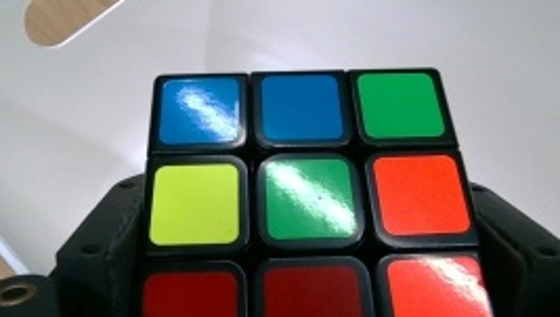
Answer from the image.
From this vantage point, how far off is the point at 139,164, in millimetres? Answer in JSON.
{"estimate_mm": 256}
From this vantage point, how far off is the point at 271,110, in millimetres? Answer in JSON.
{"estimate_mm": 86}
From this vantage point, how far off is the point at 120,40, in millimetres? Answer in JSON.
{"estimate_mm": 213}
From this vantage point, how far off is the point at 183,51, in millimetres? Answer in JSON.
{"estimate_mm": 254}
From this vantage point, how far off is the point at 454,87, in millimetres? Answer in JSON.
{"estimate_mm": 220}
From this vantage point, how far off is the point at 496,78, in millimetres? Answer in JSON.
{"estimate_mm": 203}
